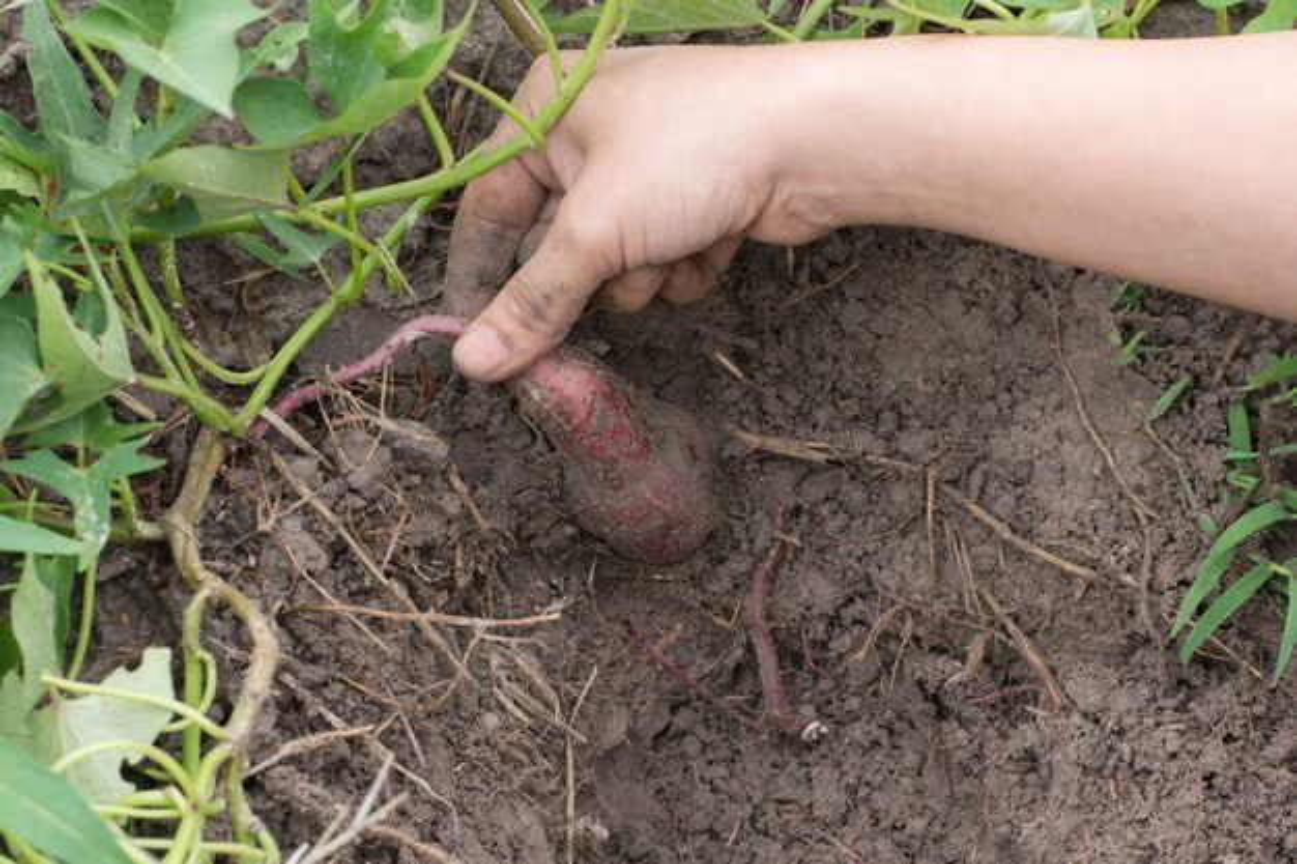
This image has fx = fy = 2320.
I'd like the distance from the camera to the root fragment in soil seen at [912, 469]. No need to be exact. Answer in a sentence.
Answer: I'd say 69 cm.
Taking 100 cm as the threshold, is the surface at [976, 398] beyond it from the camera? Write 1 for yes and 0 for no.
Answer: 0
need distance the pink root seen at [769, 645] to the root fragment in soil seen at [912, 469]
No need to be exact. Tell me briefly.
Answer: Somewhere around 7 cm.
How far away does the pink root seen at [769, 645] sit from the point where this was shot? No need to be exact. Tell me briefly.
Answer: Estimated at 69 cm.
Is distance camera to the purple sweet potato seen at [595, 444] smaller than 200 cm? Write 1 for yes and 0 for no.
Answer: 1
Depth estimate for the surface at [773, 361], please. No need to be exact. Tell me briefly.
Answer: Depth: 70 cm.
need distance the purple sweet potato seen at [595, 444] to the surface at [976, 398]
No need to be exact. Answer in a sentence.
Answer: I'd say 12 cm.
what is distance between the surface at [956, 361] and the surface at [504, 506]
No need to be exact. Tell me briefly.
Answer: About 14 cm.
